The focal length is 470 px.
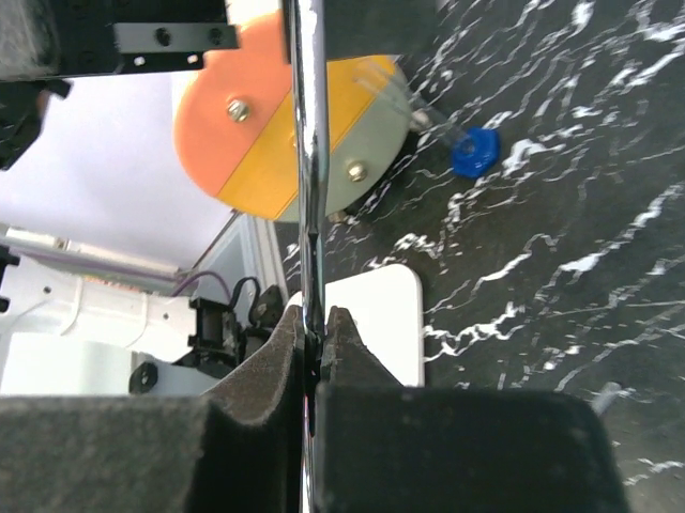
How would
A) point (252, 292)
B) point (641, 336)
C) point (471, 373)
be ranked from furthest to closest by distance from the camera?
1. point (252, 292)
2. point (471, 373)
3. point (641, 336)

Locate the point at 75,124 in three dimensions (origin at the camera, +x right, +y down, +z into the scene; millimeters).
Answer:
(-377, -187, 653)

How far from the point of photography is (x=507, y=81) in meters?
0.469

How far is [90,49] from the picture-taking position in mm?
145

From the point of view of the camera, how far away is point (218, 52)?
40.7cm

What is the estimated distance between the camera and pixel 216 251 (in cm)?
88.4

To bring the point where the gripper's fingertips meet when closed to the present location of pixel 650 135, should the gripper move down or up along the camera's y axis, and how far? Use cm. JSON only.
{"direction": "up", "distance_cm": 11.2}

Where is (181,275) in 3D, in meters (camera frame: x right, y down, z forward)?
(-0.329, 0.038, 0.949)

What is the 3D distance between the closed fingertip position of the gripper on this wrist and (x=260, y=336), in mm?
495

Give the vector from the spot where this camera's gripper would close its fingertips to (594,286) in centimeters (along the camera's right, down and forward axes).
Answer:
(20.2, 0.4, 20.6)

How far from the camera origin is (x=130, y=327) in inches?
19.65

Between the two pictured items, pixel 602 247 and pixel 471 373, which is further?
pixel 471 373

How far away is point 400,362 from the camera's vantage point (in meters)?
0.467

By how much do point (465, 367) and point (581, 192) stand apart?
0.181m

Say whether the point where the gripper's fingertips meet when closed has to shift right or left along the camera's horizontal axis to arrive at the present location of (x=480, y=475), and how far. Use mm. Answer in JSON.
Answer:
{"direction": "right", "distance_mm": 16}

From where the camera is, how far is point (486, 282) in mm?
427

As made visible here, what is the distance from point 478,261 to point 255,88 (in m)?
0.264

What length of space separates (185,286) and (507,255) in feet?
2.207

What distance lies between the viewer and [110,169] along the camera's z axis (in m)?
0.725

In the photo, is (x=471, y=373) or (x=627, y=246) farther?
(x=471, y=373)

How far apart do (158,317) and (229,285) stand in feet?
0.964

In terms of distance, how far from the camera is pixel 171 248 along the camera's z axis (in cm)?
89.8

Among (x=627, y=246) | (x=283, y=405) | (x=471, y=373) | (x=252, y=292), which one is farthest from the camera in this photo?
(x=252, y=292)

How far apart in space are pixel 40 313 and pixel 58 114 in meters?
0.329

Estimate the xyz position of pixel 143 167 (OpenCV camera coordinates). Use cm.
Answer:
(-31.5, -14.2, 73.6)

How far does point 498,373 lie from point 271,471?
37.6cm

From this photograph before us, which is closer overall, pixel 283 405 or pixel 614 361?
pixel 283 405
